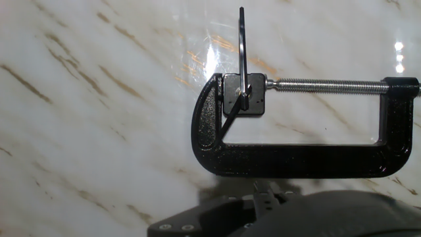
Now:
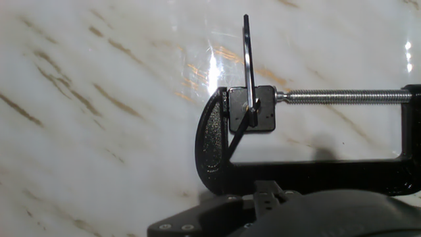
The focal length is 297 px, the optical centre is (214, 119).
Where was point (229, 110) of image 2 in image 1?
[223, 94]
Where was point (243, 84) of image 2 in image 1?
[237, 71]
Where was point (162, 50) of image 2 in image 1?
[164, 37]
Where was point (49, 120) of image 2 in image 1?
[57, 98]
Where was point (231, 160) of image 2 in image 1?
[224, 140]
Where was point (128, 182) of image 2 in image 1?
[129, 157]
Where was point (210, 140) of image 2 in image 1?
[205, 121]
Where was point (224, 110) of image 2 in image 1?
[219, 94]
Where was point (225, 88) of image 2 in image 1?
[220, 74]
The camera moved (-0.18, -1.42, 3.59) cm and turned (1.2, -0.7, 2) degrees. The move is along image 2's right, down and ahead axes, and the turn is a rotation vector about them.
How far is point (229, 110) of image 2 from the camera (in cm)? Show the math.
In image 1: (223, 94)
Lens distortion: small
Corrected for the turn = (223, 94) rotated by (-1.2, 0.7, -2) degrees = (226, 100)
Parallax in y = 100 - 110 = -10 px
Pixels from centre = 100 - 119 = -19 px
Depth = (focal length * move down - pixels from centre * move ahead) / parallax = (297 * (-1.42) - (-19) * 3.59) / (-10) = (-421.74 - (-68.21)) / (-10) = -353.53 / (-10) = 35.4 cm
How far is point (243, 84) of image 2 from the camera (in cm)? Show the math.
In image 1: (237, 71)
Lens distortion: small
Corrected for the turn = (237, 71) rotated by (-1.2, 0.7, -2) degrees = (239, 76)
Parallax in y = 76 - 84 = -8 px, too small to triangulate
Depth ≈ 37.9 cm
